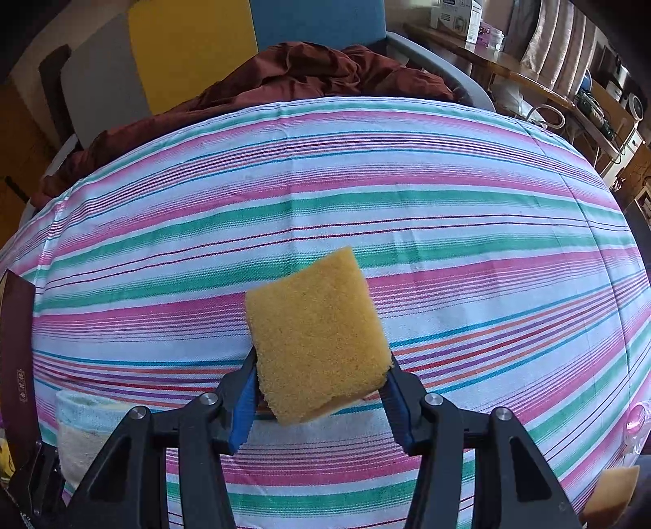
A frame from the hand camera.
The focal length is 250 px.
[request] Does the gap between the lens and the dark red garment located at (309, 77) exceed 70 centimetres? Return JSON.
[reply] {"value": false}
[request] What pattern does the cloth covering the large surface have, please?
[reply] It has stripes in pink, green, blue, white and other colours.
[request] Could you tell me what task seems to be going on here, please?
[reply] Picking up or moving a sponge.
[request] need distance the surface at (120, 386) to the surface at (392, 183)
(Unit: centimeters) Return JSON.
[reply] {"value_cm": 24.3}
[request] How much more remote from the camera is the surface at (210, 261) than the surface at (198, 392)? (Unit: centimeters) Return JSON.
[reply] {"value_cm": 3.1}
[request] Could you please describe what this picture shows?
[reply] A black two-fingered gripper holds a yellow sponge over a surface covered with a colourful striped cloth, with a chair draped in dark reddish-brown fabric behind it.
